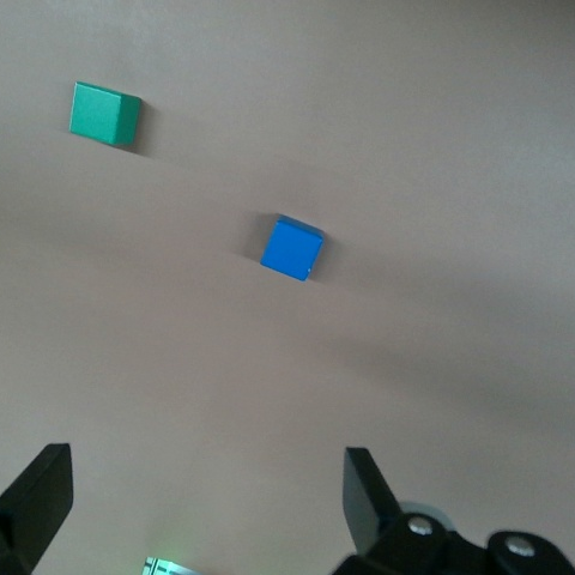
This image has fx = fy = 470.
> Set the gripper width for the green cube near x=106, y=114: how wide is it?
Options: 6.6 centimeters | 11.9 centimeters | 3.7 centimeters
6.6 centimeters
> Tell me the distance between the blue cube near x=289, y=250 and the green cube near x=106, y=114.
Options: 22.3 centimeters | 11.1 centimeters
22.3 centimeters
